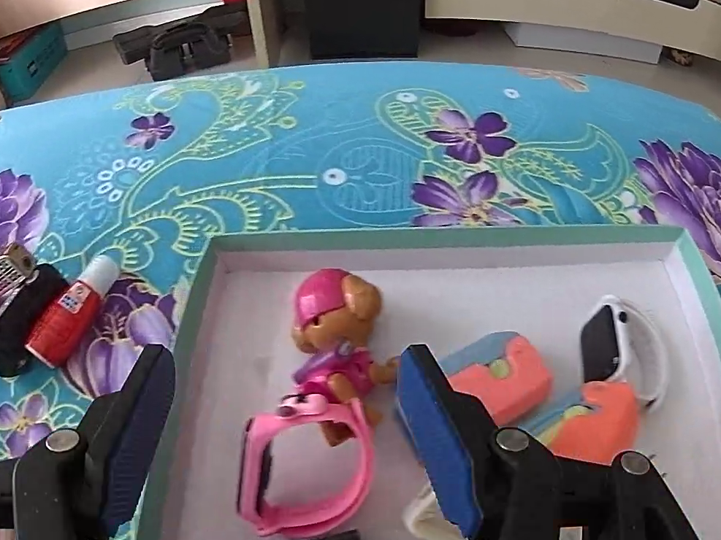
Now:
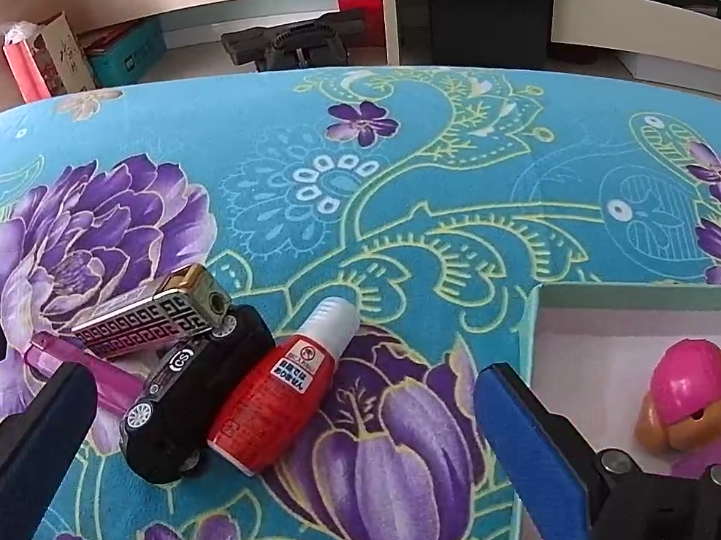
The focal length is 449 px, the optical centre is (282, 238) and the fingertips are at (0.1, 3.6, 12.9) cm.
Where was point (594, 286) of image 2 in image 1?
[268, 235]
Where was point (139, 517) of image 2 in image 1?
out of view
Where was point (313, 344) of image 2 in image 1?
[83, 284]
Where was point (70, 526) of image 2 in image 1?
out of view
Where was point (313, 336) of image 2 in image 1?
[84, 280]
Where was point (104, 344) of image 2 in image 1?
out of view
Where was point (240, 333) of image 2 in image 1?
[42, 280]
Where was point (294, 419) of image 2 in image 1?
[73, 331]
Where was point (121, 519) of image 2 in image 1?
out of view
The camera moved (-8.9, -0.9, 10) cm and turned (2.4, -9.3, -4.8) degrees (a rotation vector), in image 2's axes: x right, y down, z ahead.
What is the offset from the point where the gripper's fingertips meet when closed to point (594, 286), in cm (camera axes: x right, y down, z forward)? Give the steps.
Same point in image 1: (268, 235)
Lens distortion: too large to triangulate
Depth ≈ 13.2 cm
Right of the camera ≈ 11.2 cm
Down from the camera ≈ 1.7 cm
Offset = (right, down, depth) − fingertips = (11.2, 1.7, 13.2) − (0.1, 3.6, 12.9) = (11.1, -1.9, 0.3) cm
Would closing now pinch that exact spot? no
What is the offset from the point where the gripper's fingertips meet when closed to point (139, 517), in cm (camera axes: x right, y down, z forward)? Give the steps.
Same point in image 1: out of view, so can't triangulate
Depth ≈ 13.4 cm
Right of the camera ≈ -5.2 cm
Down from the camera ≈ 10.1 cm
Offset = (right, down, depth) − fingertips = (-5.2, 10.1, 13.4) − (0.1, 3.6, 12.9) = (-5.3, 6.5, 0.5) cm
Would closing now pinch that exact spot? no
